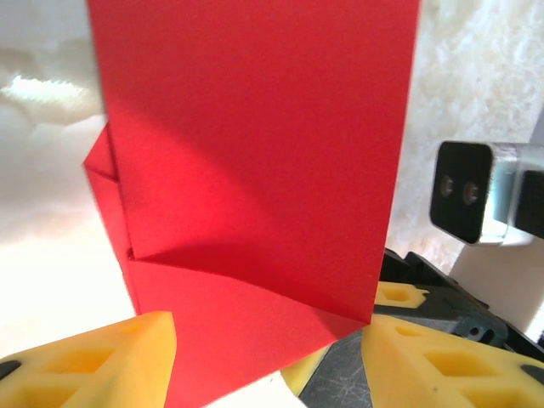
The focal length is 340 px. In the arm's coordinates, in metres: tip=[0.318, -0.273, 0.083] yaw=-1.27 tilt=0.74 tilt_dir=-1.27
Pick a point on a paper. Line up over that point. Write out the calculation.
Paper: pixel (255, 170)
Spot straight below the gripper: (195, 266)
Error right in the picture ≈ 0.014 m
Error up in the picture ≈ 0.038 m
Picture right, in the arm's axes = (cos(yaw), sin(yaw)) = (cos(-1.27), sin(-1.27)) = (0.296, -0.955)
Picture up, in the arm's axes = (-sin(yaw), cos(yaw)) = (0.955, 0.296)
Move = error right × picture right + error up × picture up = 0.014 × (0.296, -0.955) + 0.038 × (0.955, 0.296) = (0.040, -0.002) m
New position = tip + move = (0.318, -0.273) + (0.040, -0.002) = (0.358, -0.275) m
Distance to move = √(0.040² + (-0.002)²) = 0.040 m
Lined up before the move (within 0.02 m)? 0.040 ≥ 0.02, so no
